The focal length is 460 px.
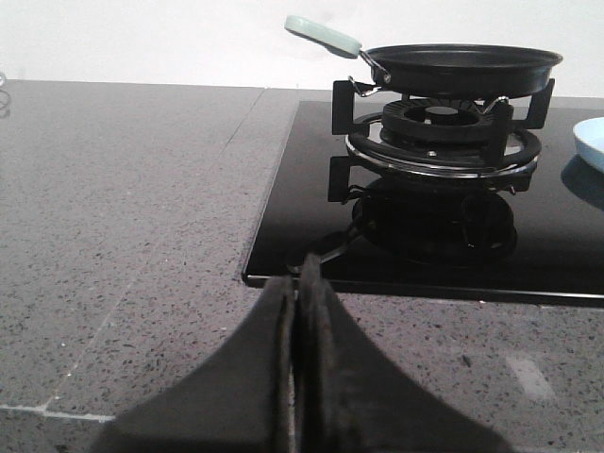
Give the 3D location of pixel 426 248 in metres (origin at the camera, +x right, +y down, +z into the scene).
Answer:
(0.074, 0.026, 0.279)

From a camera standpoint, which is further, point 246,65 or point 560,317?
point 246,65

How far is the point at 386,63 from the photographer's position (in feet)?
1.225

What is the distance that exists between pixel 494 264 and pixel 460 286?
0.033 m

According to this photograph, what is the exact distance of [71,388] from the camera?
18.8cm

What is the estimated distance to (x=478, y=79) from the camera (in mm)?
344

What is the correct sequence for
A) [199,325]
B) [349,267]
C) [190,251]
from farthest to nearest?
[190,251] > [349,267] > [199,325]

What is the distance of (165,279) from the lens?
0.835 ft

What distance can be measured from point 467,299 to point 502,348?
0.036 metres

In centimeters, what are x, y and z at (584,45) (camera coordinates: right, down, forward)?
(39.9, -22.6, 65.9)

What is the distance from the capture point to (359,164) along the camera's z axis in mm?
408

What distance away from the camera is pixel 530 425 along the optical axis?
17.4 centimetres

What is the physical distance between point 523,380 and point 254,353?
0.158 m

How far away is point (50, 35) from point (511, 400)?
0.766 m

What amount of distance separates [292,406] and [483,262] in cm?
19.2

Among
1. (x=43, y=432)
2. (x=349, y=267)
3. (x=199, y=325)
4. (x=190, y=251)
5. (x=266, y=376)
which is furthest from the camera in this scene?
(x=190, y=251)

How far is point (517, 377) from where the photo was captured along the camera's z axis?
19.6 centimetres

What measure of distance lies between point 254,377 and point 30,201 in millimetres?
336

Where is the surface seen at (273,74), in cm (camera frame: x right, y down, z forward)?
(-4.5, -20.0, 70.6)

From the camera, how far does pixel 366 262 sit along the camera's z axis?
26.6cm

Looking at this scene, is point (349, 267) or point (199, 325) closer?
point (199, 325)

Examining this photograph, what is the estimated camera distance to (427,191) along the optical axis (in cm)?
35.4

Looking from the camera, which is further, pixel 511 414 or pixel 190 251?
pixel 190 251
